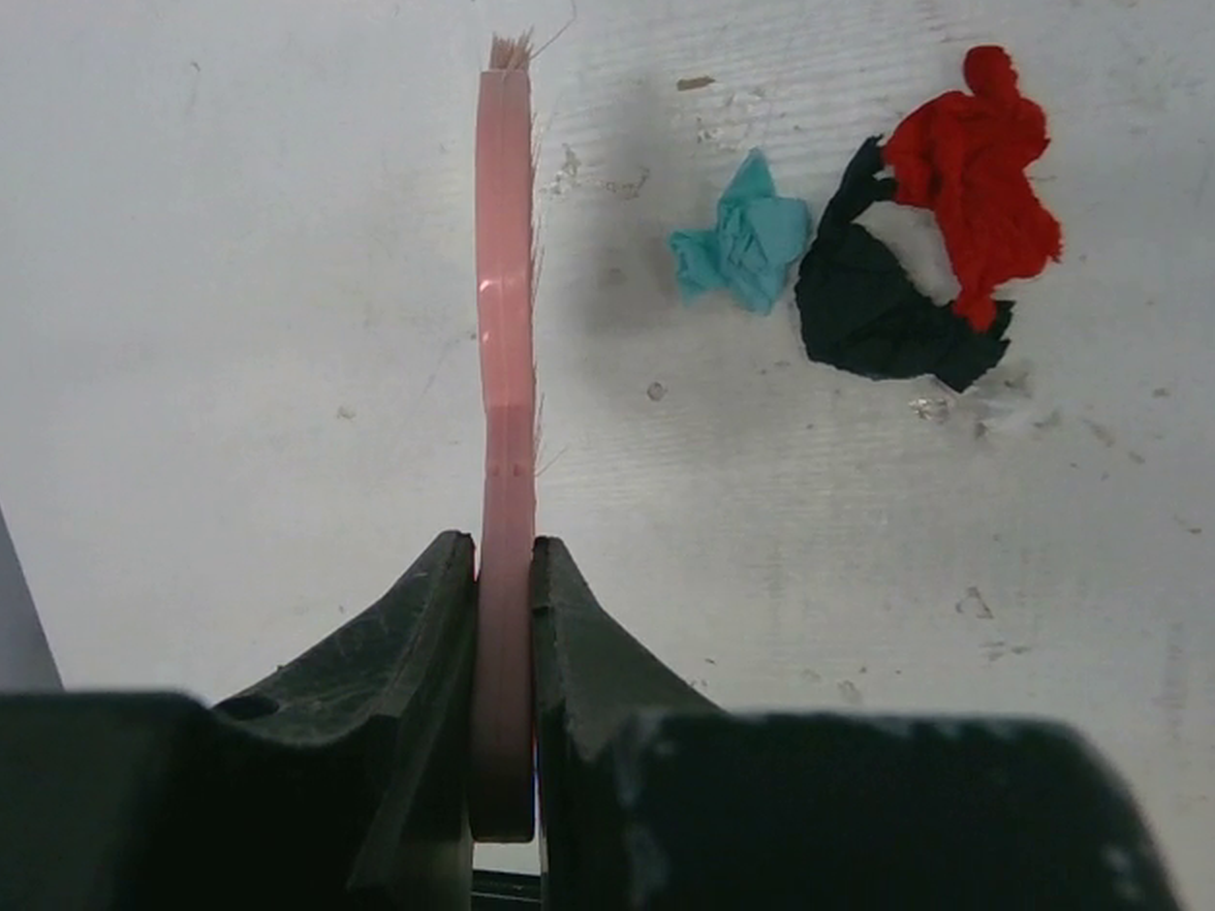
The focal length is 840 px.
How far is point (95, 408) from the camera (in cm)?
41.2
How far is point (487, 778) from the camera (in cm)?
11.2
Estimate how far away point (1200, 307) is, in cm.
26.1
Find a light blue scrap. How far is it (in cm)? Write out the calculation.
Pixel: (735, 256)
Edges: (699, 296), (792, 197)
Apparent span = √((792 - 699)² + (296 - 197)²) = 136 px
Actual span ≈ 4.5 cm
Distance from the camera = focal length × actual span / apparent span = 840 × 4.5 / 136 = 27.8 cm
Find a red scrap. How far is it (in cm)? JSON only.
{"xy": [964, 146], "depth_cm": 25.9}
